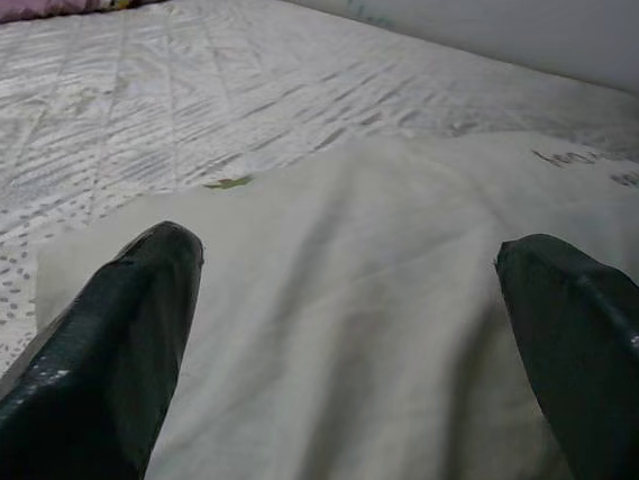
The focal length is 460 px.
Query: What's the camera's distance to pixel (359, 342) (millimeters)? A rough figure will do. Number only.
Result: 224
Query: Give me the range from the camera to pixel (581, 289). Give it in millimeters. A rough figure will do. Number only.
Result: 73
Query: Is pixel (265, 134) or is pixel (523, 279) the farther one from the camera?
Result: pixel (265, 134)
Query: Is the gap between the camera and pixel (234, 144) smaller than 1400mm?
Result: Yes.
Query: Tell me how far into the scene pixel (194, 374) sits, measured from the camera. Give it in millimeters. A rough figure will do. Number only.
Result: 215
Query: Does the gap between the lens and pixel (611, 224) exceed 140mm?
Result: Yes.
